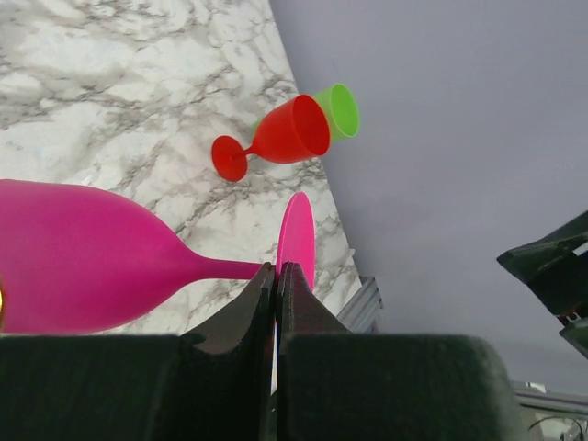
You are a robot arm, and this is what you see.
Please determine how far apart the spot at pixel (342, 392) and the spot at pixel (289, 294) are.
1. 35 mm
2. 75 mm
2

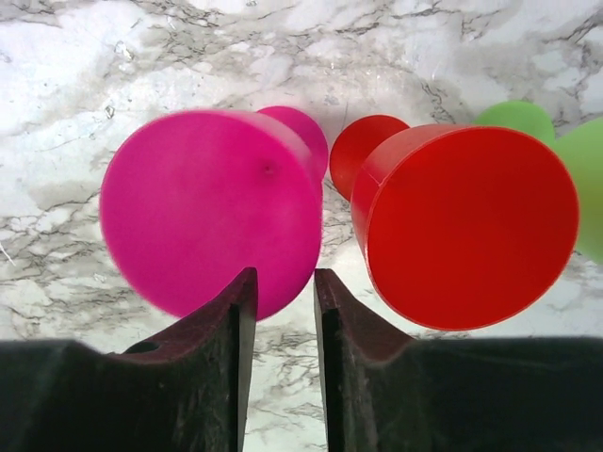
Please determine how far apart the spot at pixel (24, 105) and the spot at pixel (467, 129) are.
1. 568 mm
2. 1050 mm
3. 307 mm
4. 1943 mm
3

